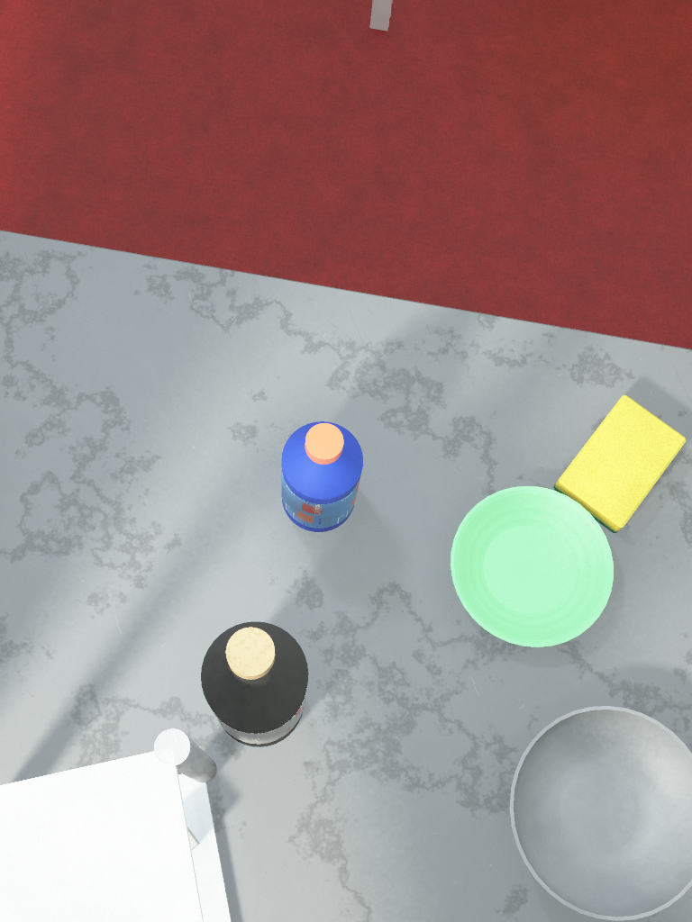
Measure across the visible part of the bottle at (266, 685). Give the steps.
Real size ≈ 7.4 cm
Edge pixels: (201, 674), (305, 692)
Size in pixels = √((305 - 201)² + (692 - 674)²) = 106 px
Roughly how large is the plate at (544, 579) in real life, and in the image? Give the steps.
Real size ≈ 14.4 cm
Edge pixels: (473, 508), (590, 625)
Size in pixels = √((590 - 473)² + (625 - 508)²) = 165 px
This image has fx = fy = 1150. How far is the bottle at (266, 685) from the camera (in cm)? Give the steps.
Distance from the camera = focal length × real size / size in pixels = 1150 × 7.4 / 106 = 80.3 cm
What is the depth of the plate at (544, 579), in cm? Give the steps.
Distance from the camera = focal length × real size / size in pixels = 1150 × 14.4 / 165 = 100.4 cm
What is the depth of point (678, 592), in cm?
104.2
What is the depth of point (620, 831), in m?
0.973
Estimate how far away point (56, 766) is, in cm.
96.9
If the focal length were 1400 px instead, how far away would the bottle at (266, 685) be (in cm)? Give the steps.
Distance from the camera = focal length × real size / size in pixels = 1400 × 7.4 / 106 = 97.7 cm
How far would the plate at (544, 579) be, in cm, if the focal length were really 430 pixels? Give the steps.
Distance from the camera = focal length × real size / size in pixels = 430 × 14.4 / 165 = 37.5 cm
